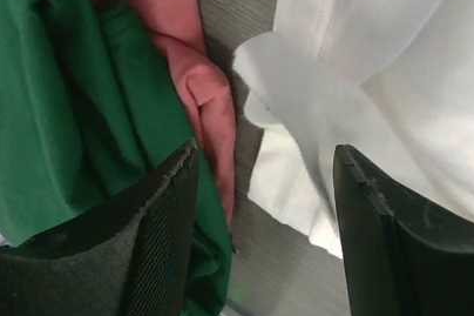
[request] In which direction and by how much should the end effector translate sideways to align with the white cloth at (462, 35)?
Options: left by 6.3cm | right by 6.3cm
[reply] right by 6.3cm
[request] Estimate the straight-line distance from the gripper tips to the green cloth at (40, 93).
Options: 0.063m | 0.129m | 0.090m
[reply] 0.090m
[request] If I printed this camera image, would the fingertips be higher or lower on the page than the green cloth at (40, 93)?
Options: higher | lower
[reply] lower
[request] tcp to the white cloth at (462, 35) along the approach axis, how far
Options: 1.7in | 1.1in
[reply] 1.1in
